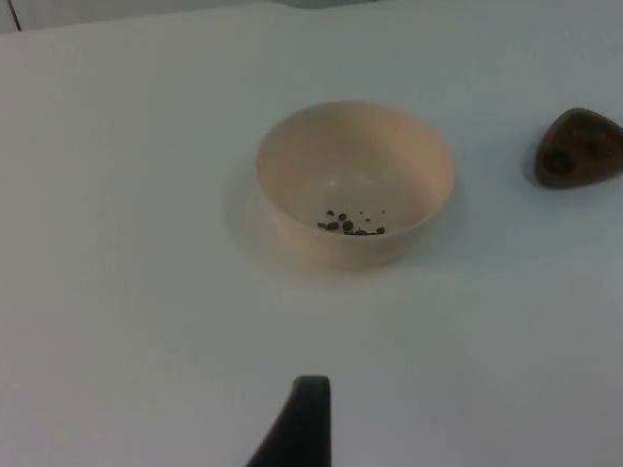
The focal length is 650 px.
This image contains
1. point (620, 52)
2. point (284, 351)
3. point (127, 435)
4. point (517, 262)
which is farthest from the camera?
point (620, 52)

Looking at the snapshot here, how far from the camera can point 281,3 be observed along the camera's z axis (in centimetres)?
75.6

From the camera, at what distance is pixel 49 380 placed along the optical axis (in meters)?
0.431

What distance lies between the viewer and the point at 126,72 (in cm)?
65.5

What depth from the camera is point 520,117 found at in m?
0.620

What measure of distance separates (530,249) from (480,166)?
0.098 m

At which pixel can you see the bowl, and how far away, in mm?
(353, 181), 550 mm

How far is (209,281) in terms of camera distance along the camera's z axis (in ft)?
1.598

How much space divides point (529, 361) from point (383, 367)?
0.330ft

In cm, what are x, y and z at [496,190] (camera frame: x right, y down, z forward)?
(15.8, -3.6, 55.5)

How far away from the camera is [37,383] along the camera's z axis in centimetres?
43.0

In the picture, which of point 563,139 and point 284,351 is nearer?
point 284,351

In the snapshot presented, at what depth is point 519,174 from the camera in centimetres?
56.8

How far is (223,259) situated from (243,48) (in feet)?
0.931

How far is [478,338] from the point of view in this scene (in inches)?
18.02

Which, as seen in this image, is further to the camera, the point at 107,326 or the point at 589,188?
the point at 589,188

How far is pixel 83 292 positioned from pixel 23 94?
0.255 metres

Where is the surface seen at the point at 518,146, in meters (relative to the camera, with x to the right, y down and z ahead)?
(0.188, -0.079, 0.593)
